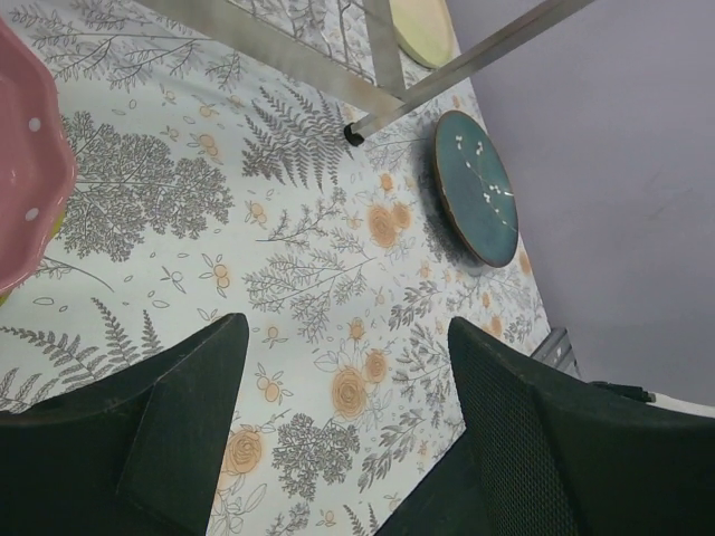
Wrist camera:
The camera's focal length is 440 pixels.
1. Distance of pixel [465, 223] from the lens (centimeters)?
Pixel [465, 223] appears at a camera distance of 56.4cm.
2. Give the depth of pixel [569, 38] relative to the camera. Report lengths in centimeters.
The z-distance from the camera to pixel [569, 38] is 65.6cm.
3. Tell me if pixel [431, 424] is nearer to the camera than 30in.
Yes.
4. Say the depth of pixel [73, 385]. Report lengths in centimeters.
Pixel [73, 385] sits 22.0cm from the camera.
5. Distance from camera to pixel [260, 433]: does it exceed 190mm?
Yes.
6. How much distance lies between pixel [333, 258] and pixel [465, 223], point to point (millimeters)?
The actual distance between pixel [333, 258] and pixel [465, 223] is close to 250mm.
